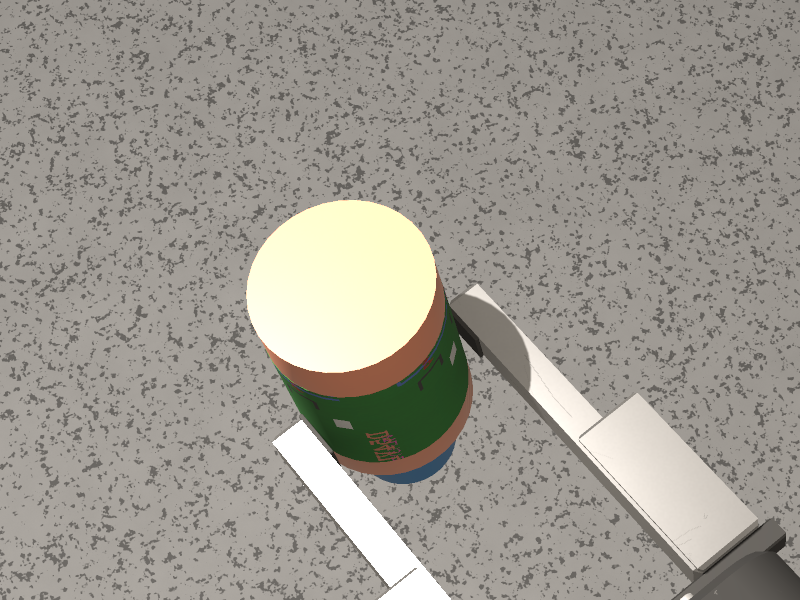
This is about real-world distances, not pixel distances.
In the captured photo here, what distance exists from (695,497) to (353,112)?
1.228m

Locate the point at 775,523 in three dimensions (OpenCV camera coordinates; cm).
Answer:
(9.3, 5.5, 46.3)

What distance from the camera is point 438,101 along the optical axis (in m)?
1.676

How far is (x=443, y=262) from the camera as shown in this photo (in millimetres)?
1607

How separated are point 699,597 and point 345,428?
0.101 m

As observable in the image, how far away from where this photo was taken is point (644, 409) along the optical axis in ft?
1.574

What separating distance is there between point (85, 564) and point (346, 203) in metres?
1.069

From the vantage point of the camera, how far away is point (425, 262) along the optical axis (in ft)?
1.511

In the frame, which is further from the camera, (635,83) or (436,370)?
(635,83)

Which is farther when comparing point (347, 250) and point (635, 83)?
point (635, 83)

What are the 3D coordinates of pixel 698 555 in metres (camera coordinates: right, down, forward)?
(0.074, 0.063, 0.460)

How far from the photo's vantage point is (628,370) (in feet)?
5.136

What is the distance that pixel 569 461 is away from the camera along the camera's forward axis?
5.019ft

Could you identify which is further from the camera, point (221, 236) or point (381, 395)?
point (221, 236)

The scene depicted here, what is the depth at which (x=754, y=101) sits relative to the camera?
168.0 centimetres

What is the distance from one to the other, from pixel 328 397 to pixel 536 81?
49.15 inches

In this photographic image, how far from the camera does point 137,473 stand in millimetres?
1521

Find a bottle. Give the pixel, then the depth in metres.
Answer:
[364, 337], 0.454 metres
